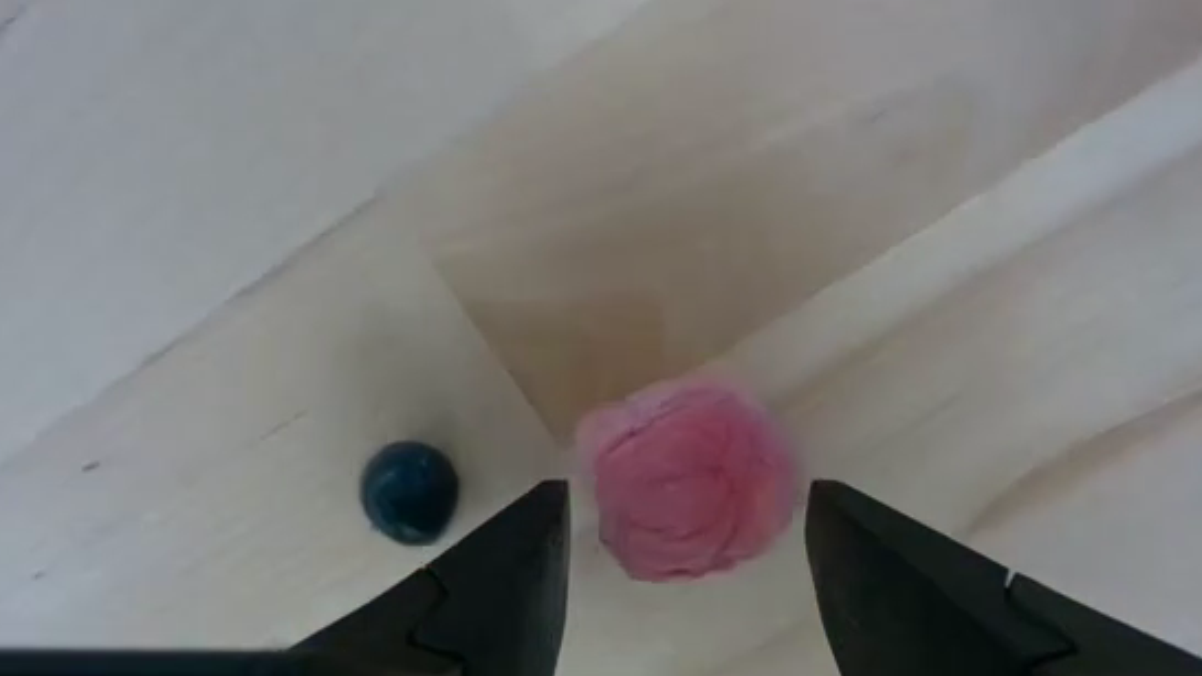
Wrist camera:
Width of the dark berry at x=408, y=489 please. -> 1.6 centimetres
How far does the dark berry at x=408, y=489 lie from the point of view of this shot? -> 11.3 centimetres
